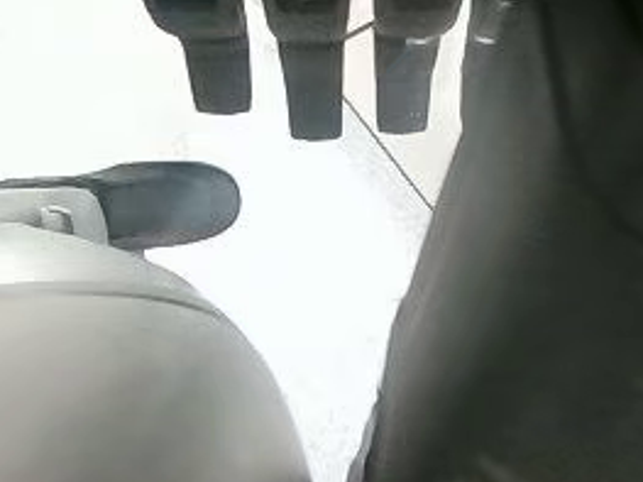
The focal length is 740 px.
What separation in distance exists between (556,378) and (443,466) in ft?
0.060

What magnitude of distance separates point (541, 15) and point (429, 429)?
0.130 ft

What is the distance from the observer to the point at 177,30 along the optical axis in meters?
0.112

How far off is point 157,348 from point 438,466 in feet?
0.178

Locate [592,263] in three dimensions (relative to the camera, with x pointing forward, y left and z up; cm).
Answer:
(5.2, -1.9, -0.2)

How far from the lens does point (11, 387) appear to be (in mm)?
105

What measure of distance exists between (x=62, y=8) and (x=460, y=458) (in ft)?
2.133

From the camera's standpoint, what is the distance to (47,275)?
132 mm

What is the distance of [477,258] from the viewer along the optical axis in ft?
0.203

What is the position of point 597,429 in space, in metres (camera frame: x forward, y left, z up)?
(0.059, -0.022, -0.015)

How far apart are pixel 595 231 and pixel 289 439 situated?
72 millimetres

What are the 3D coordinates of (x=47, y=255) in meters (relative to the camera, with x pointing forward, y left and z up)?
(0.143, 0.050, -0.002)

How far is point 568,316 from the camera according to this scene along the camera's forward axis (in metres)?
0.055

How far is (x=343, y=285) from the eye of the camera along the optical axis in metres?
0.764

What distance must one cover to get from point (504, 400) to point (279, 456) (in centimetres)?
5.1

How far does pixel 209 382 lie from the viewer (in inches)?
4.24

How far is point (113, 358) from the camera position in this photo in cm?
11.1

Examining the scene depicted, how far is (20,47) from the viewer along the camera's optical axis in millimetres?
627
